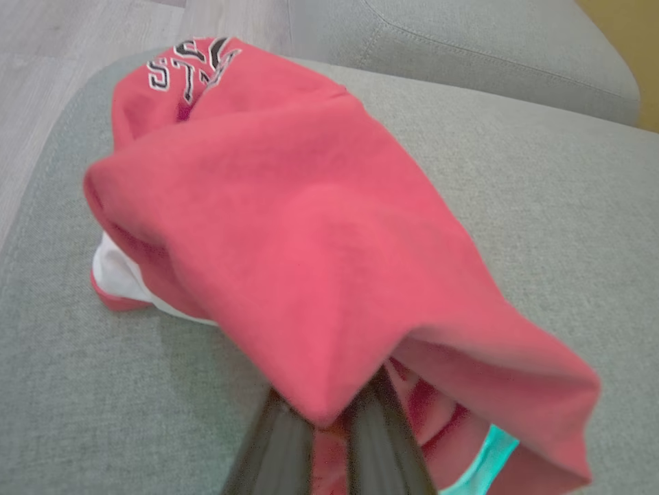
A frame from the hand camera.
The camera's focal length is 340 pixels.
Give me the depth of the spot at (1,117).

roughly 625 mm

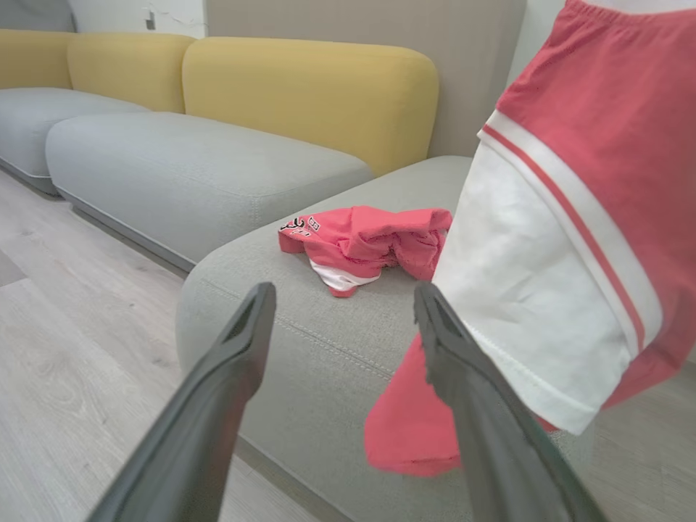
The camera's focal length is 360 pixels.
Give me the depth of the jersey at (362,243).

roughly 414 mm

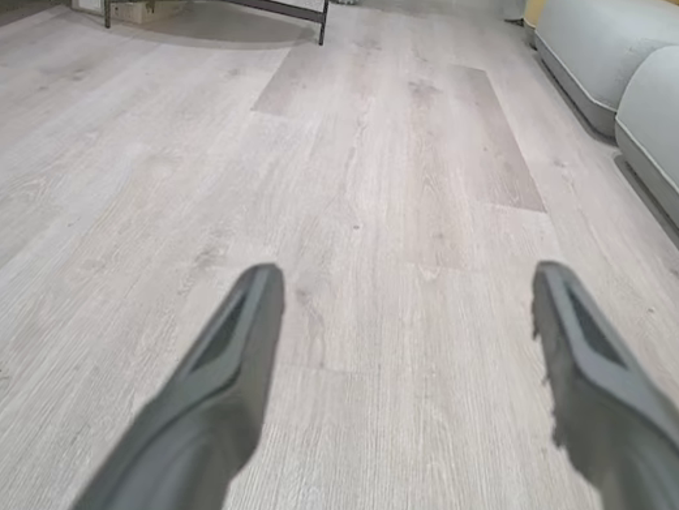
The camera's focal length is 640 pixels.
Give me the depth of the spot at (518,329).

roughly 989 mm

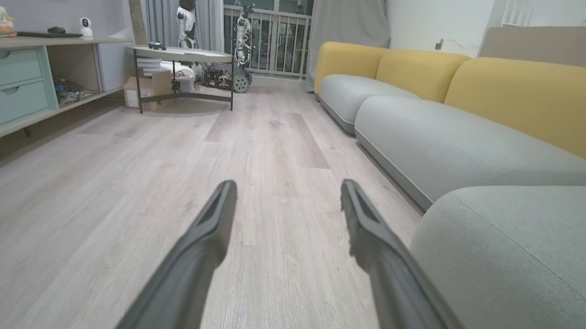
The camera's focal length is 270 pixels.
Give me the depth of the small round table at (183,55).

roughly 1887 mm

